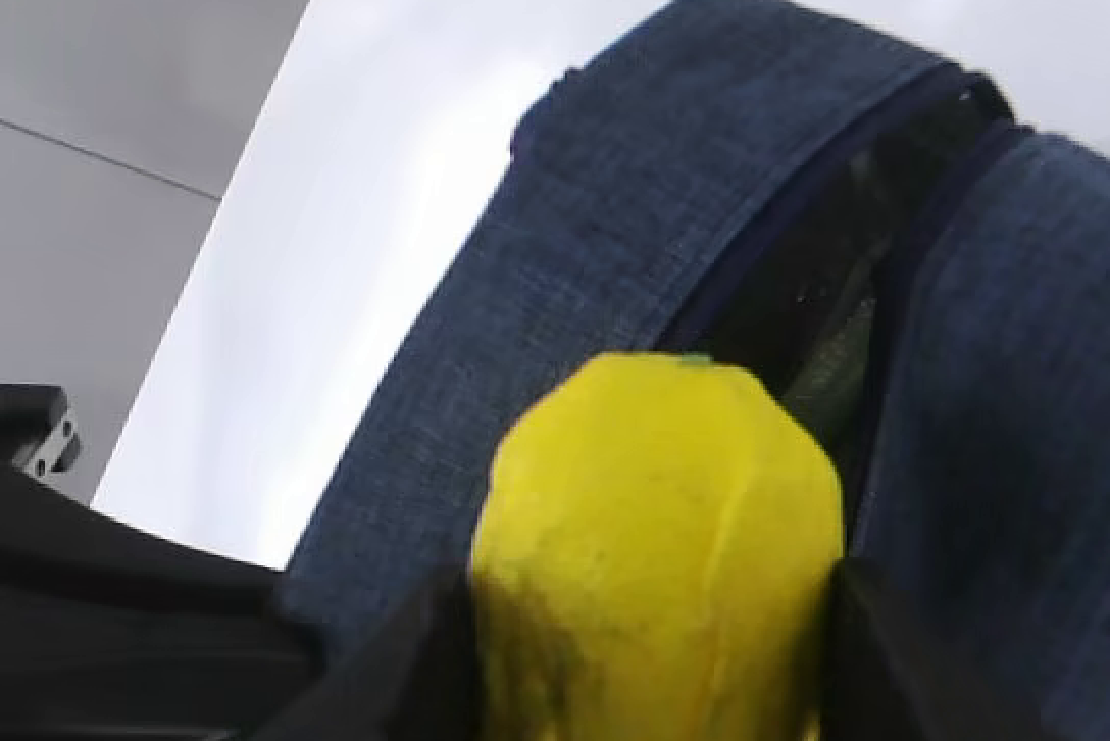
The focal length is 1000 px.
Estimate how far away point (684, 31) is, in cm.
17.7
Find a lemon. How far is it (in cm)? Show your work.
Location: (660, 623)
Endpoints: (476, 621), (820, 668)
Apparent span = sqrt((820 - 476)^2 + (668 - 621)^2) = 347 px
Real span: about 3.8 cm
Depth = focal length * real span / apparent span = 1000 * 3.8 / 347 = 11.0 cm
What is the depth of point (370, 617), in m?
0.179
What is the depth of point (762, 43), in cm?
17.2
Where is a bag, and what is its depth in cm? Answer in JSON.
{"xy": [1098, 378], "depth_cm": 14.1}
